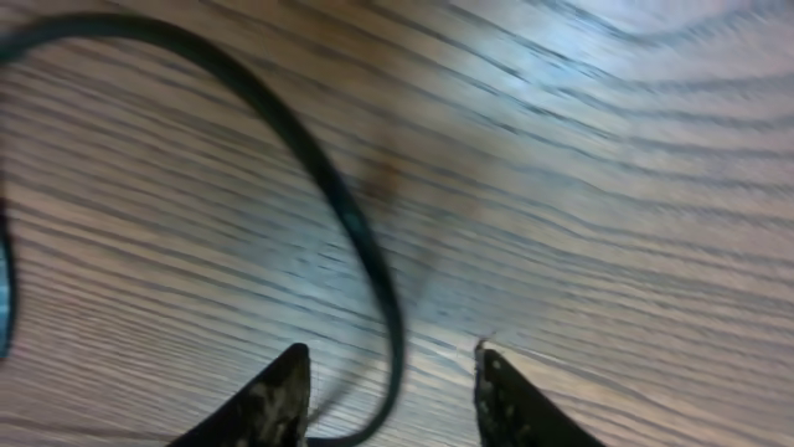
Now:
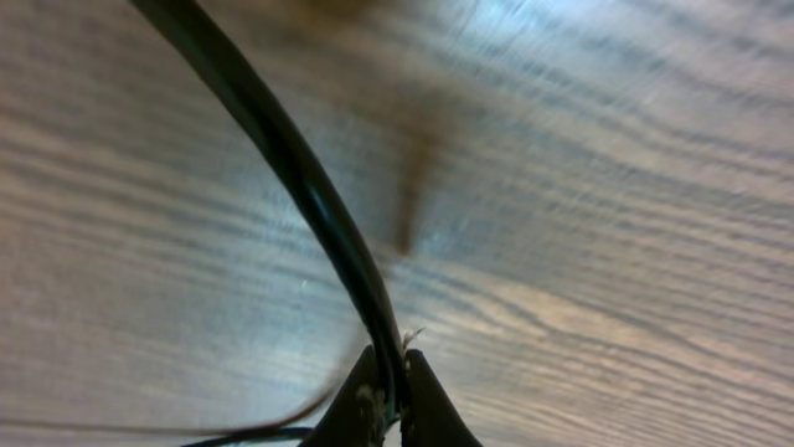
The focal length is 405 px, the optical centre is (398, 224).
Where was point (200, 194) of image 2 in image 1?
[242, 270]
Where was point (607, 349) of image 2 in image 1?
[576, 404]
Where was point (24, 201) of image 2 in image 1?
[117, 274]
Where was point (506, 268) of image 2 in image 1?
[478, 330]
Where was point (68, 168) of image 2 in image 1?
[151, 250]
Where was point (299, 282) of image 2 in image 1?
[313, 339]
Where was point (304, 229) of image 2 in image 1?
[318, 296]
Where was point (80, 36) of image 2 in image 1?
[174, 166]
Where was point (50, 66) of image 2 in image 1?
[152, 184]
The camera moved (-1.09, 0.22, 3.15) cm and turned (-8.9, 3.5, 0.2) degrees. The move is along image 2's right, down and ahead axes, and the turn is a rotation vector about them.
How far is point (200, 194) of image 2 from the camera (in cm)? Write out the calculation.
Same point in image 1: (242, 270)
Lens distortion: small
Without the rotation = (242, 270) rotated by (8.9, -3.5, -0.2) degrees = (214, 208)
Shift in x = 214 − 200 = 14 px
Pixels from centre = 214 − 398 = -184 px
Depth = (focal length × move right − pixels from centre × move ahead) / shift = (405 × (-1.09) − (-184) × 3.15) / 14 = (-441.45 − (-579.6)) / 14 = 138.15 / 14 = 9.9 cm
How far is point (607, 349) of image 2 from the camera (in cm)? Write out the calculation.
Same point in image 1: (576, 404)
Lens distortion: small
Without the rotation = (576, 404) rotated by (8.9, -3.5, -0.2) degrees = (539, 329)
Shift in x = 539 − 607 = -68 px
Pixels from centre = 539 − 398 = 141 px
Depth = (focal length × move right − pixels from centre × move ahead) / shift = (405 × (-1.09) − 141 × 3.15) / (-68) = (-441.45 − 444.15) / (-68) = -885.6 / (-68) = 13.0 cm
